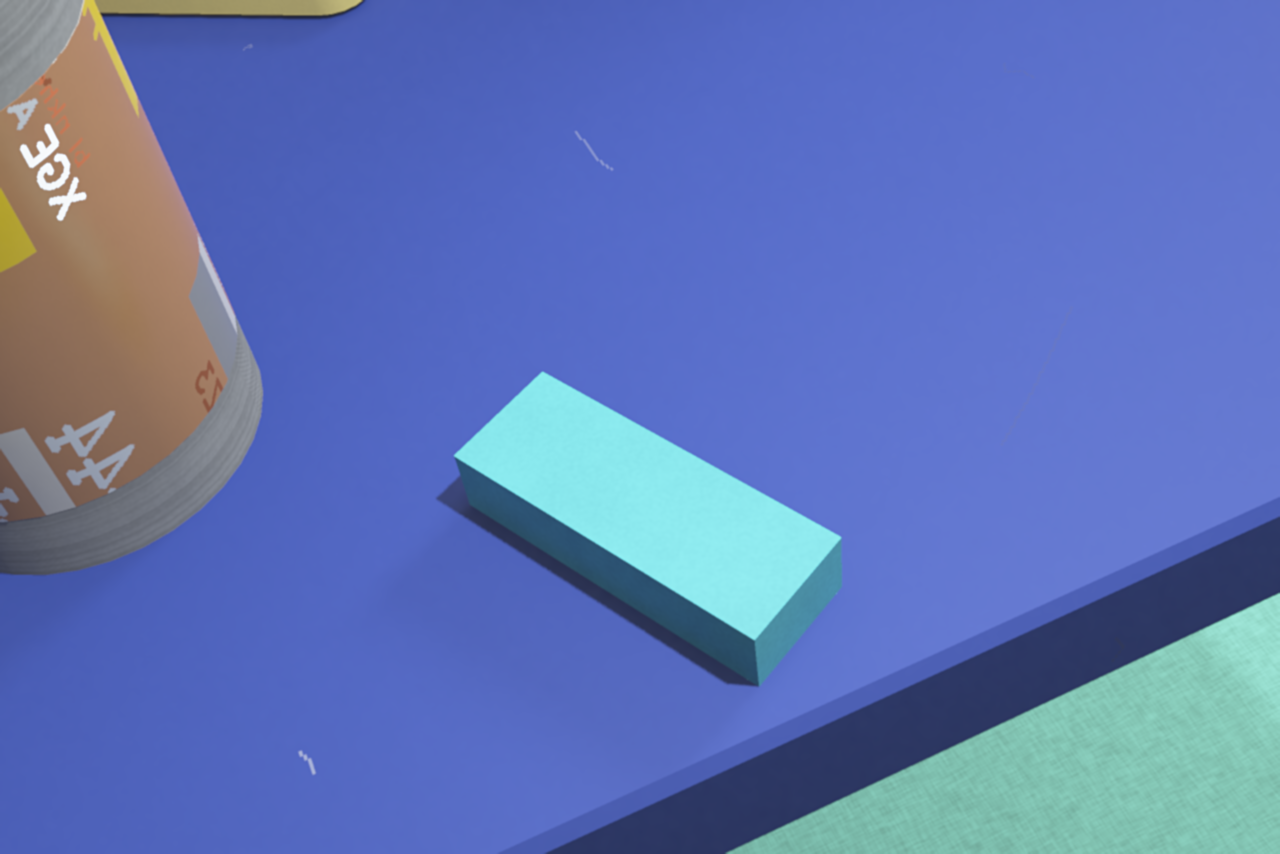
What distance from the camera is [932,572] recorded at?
230mm

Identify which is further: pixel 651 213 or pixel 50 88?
pixel 651 213

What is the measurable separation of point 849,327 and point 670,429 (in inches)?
1.49

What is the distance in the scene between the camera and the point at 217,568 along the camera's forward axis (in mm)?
246

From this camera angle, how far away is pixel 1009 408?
0.818ft

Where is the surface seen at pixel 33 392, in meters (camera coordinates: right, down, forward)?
(-0.088, -0.005, 0.220)

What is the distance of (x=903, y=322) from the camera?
26.4cm

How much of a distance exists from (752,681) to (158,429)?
0.101 meters

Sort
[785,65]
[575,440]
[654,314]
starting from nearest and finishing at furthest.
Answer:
[575,440]
[654,314]
[785,65]

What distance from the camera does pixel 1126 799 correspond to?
1090 mm

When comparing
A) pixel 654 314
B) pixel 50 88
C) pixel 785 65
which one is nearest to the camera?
pixel 50 88

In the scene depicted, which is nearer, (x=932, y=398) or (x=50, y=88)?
(x=50, y=88)

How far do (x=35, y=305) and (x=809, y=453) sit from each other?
0.120 m

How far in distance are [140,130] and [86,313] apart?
0.094 ft

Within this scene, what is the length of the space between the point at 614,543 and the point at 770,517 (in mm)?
24

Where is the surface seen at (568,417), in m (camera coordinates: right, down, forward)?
(-0.011, -0.002, 0.241)

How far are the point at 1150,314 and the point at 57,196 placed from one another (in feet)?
0.576

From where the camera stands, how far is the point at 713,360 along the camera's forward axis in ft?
0.864

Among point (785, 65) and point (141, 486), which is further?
point (785, 65)

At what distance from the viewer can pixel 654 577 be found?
220mm

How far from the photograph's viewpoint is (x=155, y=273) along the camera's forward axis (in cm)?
22.8

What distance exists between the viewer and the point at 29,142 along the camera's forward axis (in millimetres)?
198

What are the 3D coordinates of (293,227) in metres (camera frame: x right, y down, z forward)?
(-0.069, -0.039, 0.299)
